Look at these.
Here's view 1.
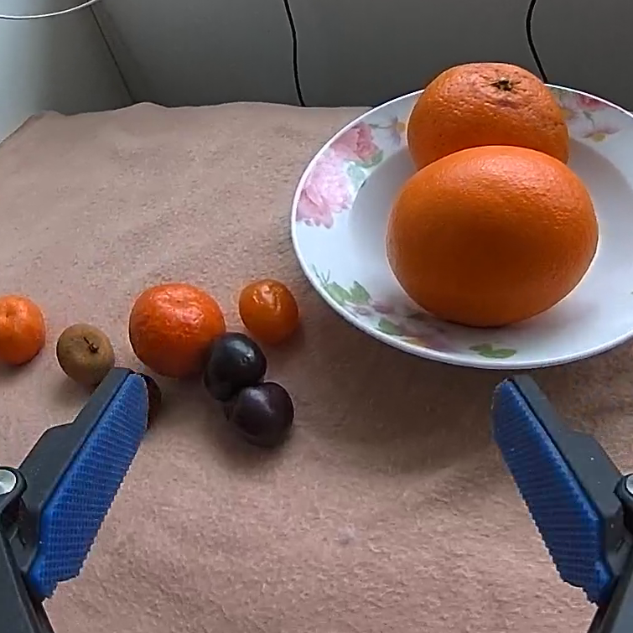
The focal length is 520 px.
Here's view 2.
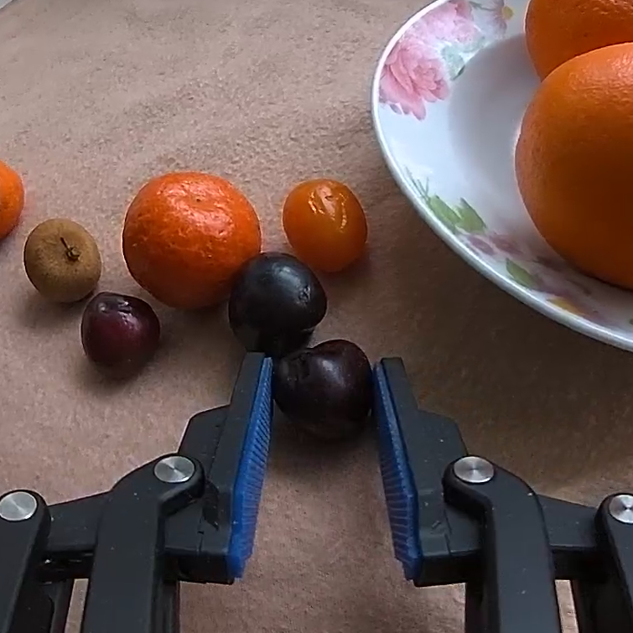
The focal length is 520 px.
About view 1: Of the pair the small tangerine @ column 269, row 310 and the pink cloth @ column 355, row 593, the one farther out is the small tangerine.
